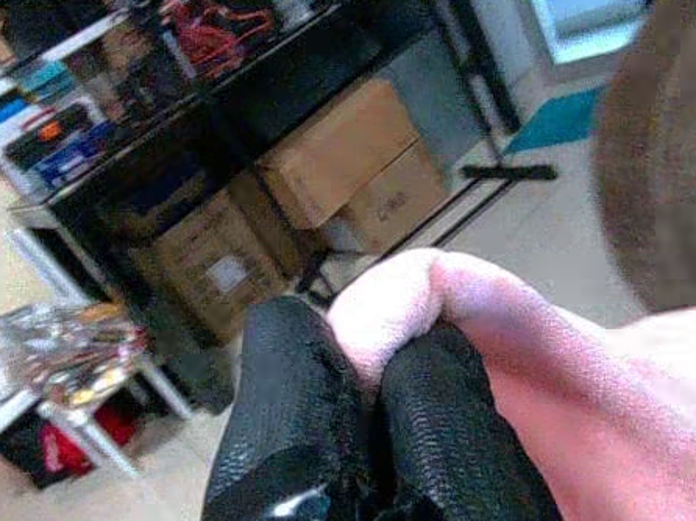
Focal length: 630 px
**Locate the pink fabric and estimate the distance from the camera (inches). Not visible? Then just say 'missing'.**
(x=509, y=325), 3.8 inches

**Who's farther from the camera here, pixel (x=653, y=212) or pixel (x=60, y=361)? Answer in a sentence.**
Of pixel (x=653, y=212) and pixel (x=60, y=361), the one farther from the camera is pixel (x=60, y=361).

